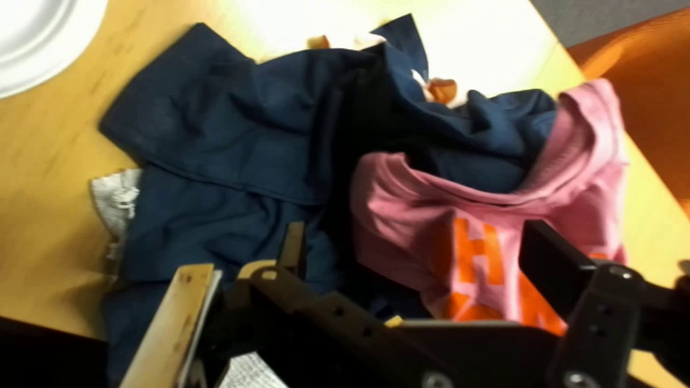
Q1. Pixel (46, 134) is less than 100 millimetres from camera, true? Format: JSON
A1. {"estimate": false}

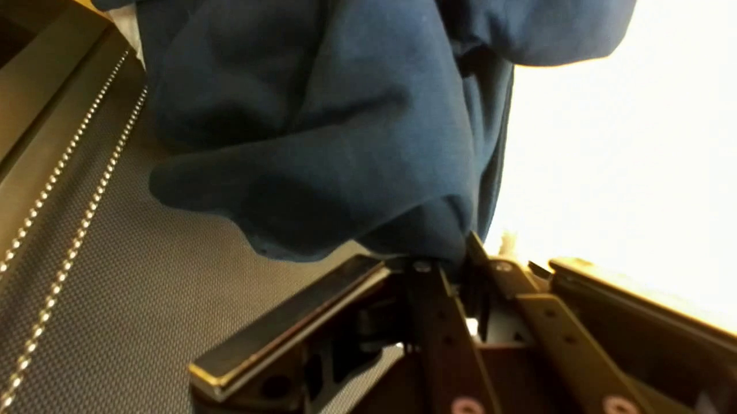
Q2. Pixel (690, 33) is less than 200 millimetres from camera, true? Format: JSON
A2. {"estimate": false}

